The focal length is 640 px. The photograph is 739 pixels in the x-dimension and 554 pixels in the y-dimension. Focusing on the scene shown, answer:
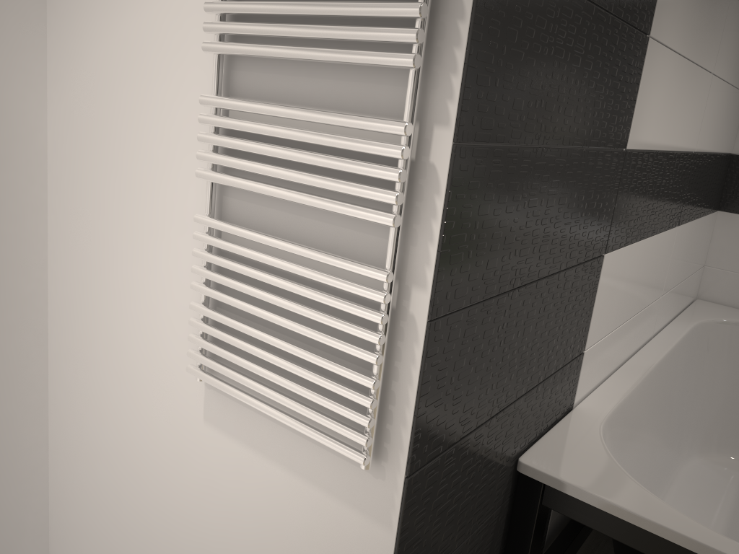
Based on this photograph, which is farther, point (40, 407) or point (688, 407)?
point (688, 407)

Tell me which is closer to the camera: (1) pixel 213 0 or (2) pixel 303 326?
(2) pixel 303 326

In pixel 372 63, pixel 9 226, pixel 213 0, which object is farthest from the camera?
pixel 9 226

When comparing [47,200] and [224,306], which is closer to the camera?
[224,306]

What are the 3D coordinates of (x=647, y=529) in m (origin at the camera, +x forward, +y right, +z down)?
(1.34, 0.58, 0.57)

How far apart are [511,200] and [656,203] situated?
44.2 inches

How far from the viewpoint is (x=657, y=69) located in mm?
1710

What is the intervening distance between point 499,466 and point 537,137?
2.41 ft

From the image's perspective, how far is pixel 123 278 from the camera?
1.52 metres

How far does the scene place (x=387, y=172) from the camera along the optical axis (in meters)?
0.96

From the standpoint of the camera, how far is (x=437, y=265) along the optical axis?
0.99 m

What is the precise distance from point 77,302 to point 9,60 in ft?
2.01

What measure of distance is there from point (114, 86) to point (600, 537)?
7.24 feet

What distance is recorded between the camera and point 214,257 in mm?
1234

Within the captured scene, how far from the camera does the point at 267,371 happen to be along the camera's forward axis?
1.19m

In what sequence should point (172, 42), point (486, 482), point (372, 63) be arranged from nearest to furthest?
point (372, 63)
point (172, 42)
point (486, 482)

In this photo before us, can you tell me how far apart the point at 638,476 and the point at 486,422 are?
122 cm

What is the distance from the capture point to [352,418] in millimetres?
1067

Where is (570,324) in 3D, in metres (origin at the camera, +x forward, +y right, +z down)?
(1.61, 0.51, 0.17)

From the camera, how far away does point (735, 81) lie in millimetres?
2680

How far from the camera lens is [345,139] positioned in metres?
1.00

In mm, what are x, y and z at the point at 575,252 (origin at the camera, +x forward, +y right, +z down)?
(1513, 487, -9)

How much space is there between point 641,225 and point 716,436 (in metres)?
1.57
